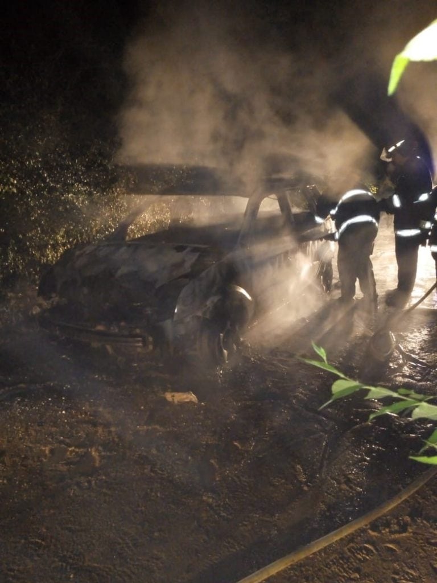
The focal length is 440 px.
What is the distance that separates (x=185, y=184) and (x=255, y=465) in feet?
10.8

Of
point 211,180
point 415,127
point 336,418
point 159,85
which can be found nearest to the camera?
point 336,418

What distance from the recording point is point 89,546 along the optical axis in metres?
2.33

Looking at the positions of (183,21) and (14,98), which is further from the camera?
(183,21)

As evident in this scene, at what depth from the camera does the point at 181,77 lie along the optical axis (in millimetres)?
7562

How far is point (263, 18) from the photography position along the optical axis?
30.8 feet

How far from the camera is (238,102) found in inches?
346

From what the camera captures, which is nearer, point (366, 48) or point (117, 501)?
point (117, 501)

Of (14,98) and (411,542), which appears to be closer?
(411,542)

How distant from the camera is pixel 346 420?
3418 millimetres

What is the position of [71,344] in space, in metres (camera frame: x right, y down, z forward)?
(-1.39, 0.50, 4.20)

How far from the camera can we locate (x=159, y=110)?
7.21 m

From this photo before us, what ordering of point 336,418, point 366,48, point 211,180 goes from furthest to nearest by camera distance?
point 366,48 → point 211,180 → point 336,418

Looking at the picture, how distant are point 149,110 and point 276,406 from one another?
17.8 ft

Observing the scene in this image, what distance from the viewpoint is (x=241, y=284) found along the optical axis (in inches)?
165

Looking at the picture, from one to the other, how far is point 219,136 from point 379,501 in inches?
293

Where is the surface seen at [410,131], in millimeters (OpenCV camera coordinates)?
(7992, -6642, 18516)

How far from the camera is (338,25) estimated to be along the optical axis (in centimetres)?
1237

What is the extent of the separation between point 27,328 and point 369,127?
15.6m

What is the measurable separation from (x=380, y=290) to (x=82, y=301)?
4508mm

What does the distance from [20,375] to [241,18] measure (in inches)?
317

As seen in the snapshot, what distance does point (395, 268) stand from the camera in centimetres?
785

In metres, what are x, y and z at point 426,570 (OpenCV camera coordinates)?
(1.02, 1.36, 2.17)
